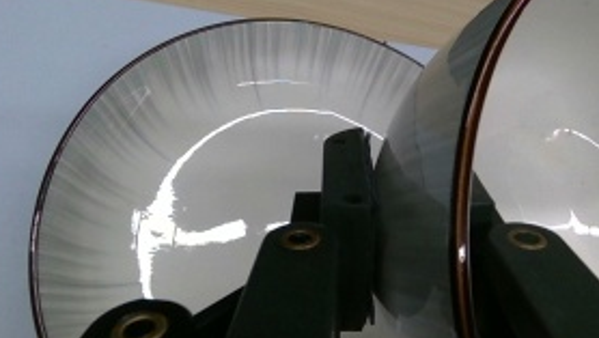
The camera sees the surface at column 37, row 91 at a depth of 19 centimeters.
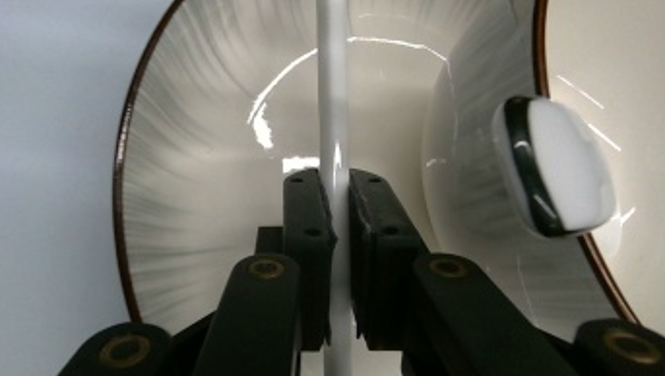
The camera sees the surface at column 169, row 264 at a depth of 9 centimeters.
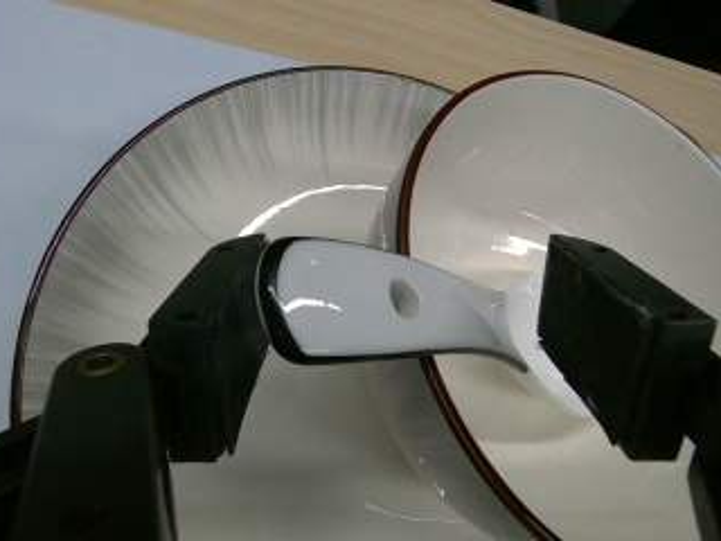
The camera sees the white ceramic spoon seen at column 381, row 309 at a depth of 6 centimeters.
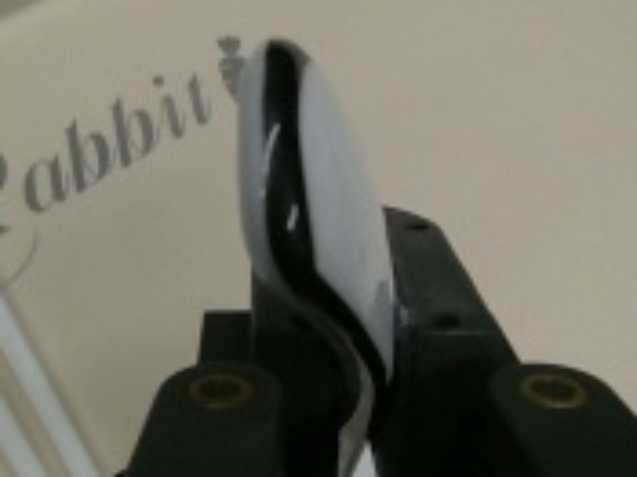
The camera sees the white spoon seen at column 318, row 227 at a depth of 8 centimeters.
